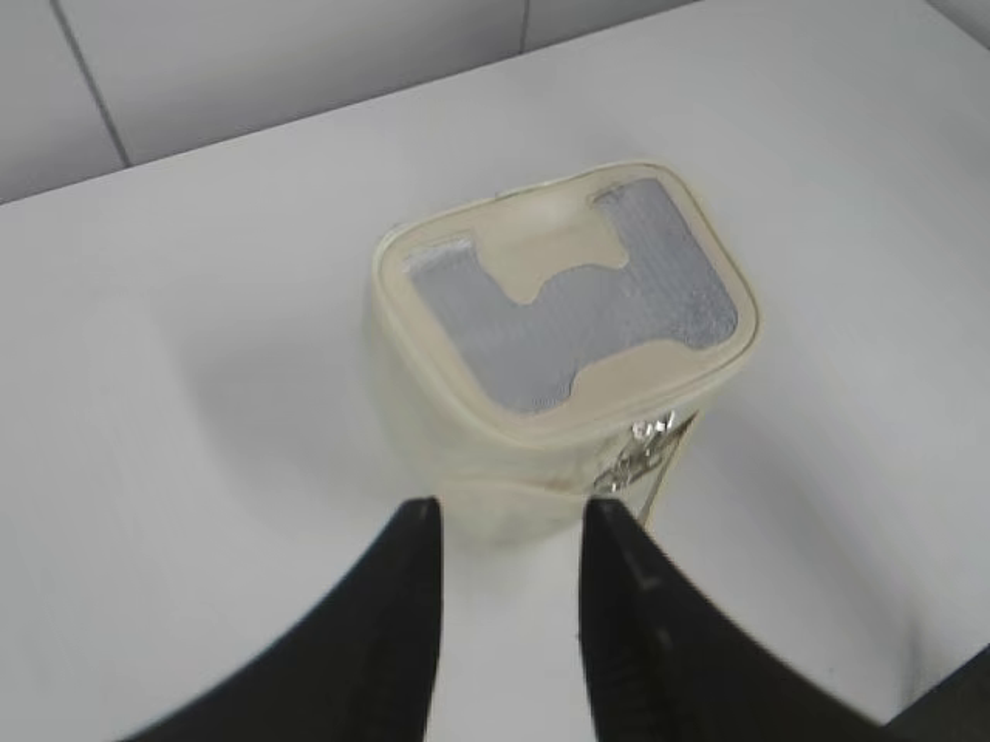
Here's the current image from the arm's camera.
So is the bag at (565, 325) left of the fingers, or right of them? Right
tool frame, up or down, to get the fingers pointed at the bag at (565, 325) Down
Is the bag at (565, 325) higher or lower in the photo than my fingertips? Higher
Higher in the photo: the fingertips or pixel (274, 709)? The fingertips
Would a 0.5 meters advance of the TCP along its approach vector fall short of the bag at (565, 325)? No
